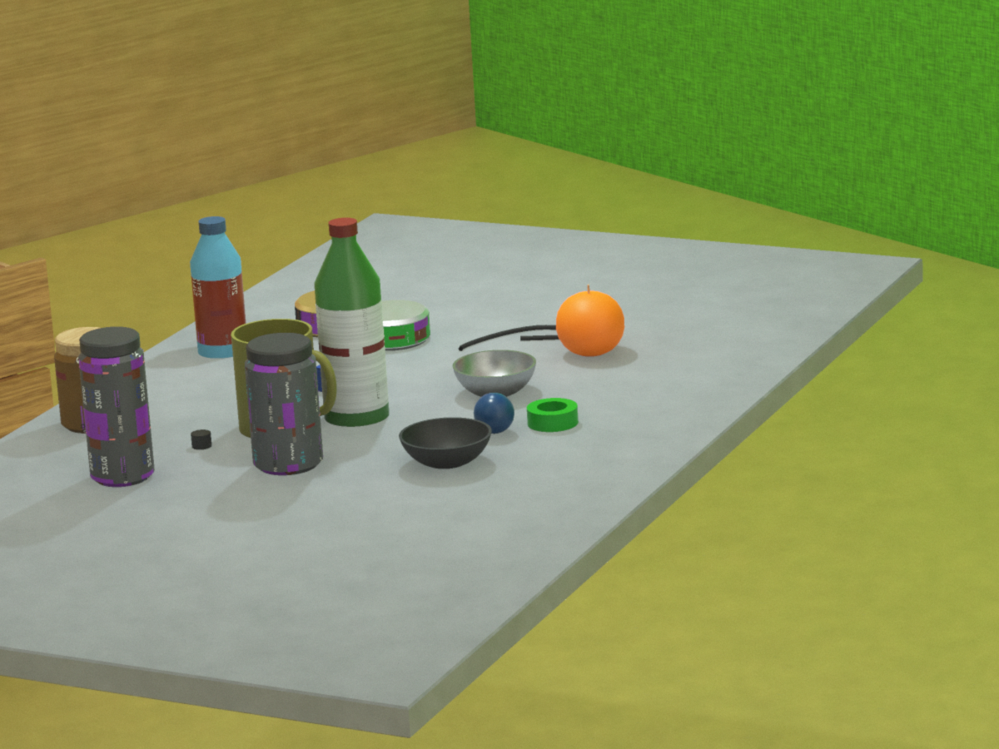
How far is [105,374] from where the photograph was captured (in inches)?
140.74

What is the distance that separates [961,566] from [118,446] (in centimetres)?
214.7

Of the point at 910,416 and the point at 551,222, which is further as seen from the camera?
the point at 551,222

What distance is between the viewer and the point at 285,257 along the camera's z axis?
282.14 inches

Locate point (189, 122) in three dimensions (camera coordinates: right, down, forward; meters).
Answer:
(-0.658, -0.534, 7.554)

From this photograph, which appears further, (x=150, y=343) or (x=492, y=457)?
(x=150, y=343)

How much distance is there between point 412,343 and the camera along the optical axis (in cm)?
398.5

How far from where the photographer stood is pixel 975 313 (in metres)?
6.586

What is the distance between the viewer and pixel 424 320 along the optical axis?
399.4cm

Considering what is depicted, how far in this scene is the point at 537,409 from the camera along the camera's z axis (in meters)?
3.714

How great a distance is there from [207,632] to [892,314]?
351.7 centimetres

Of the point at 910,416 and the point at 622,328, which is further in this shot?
the point at 910,416

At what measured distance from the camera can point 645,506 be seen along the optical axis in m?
3.504

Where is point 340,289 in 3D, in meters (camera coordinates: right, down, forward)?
(-0.165, -0.089, 3.705)

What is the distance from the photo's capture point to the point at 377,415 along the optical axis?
147.98 inches

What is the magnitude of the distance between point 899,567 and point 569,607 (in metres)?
0.516

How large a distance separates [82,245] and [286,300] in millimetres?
3209
